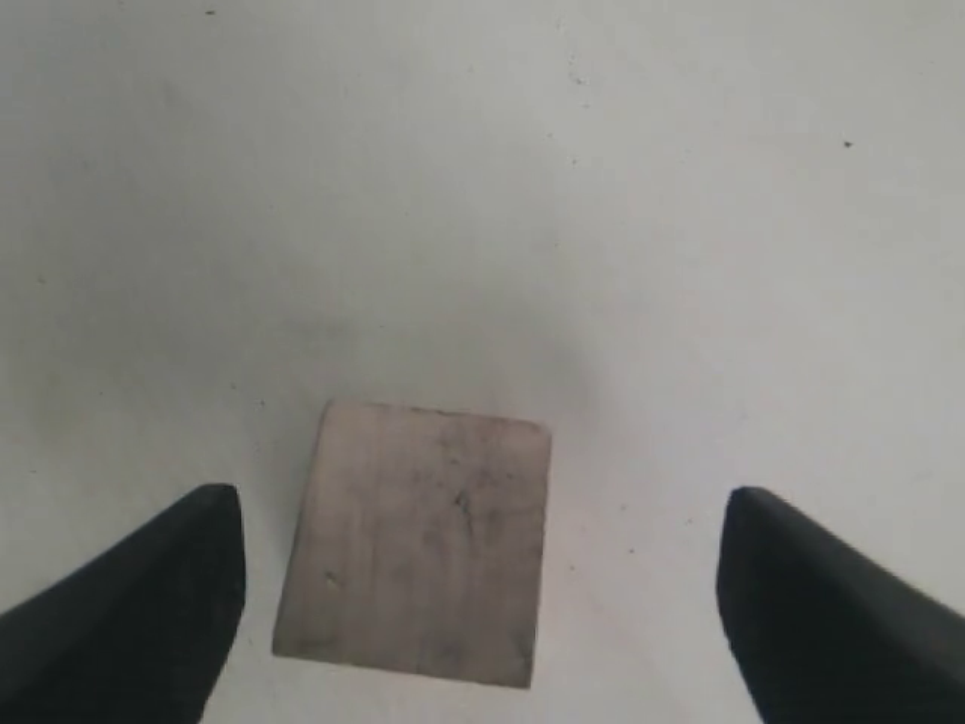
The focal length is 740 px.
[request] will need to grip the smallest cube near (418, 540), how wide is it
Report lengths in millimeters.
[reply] 39 mm
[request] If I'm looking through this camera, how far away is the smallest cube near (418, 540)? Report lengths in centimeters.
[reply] 11.5 cm
